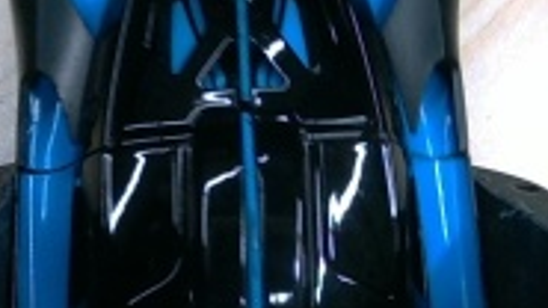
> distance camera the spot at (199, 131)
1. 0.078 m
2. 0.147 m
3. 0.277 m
1
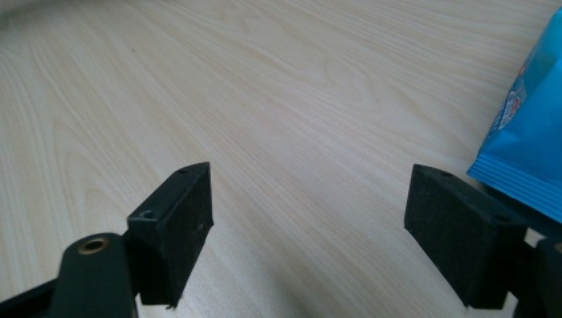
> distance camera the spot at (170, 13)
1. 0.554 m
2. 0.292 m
2
